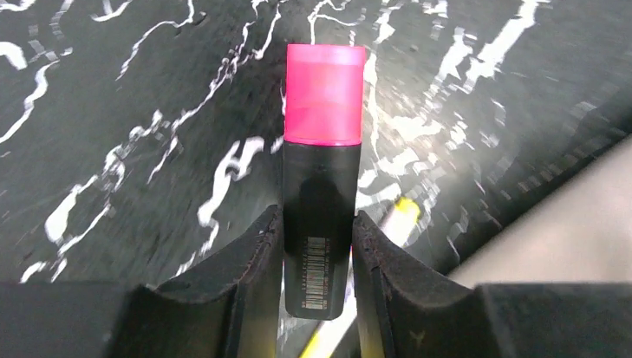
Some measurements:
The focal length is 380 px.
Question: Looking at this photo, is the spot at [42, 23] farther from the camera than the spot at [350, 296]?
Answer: no

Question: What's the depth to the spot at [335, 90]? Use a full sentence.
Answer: The camera sees the spot at [335, 90] at a depth of 11.8 centimetres.

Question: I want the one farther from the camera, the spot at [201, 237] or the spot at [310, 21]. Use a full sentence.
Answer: Comparing the spot at [310, 21] and the spot at [201, 237], the more distant object is the spot at [201, 237].

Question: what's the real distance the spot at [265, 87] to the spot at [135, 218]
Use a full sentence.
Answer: The direct distance between the spot at [265, 87] and the spot at [135, 218] works out to 9.2 centimetres.

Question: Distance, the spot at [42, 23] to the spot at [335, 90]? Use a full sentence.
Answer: The spot at [42, 23] and the spot at [335, 90] sit about 13.5 centimetres from each other.

